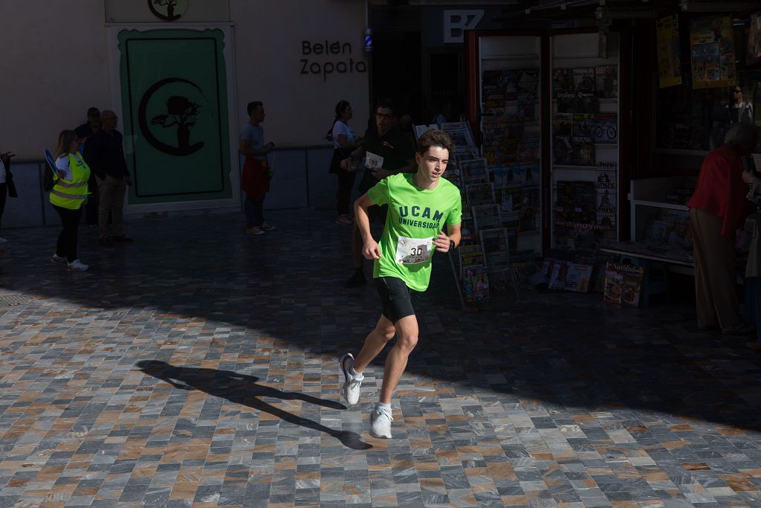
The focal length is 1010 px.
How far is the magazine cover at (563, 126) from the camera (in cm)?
1031.2
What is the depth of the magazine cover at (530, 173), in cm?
1046.9
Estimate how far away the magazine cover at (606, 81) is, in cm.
992.2
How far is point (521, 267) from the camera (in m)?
10.086
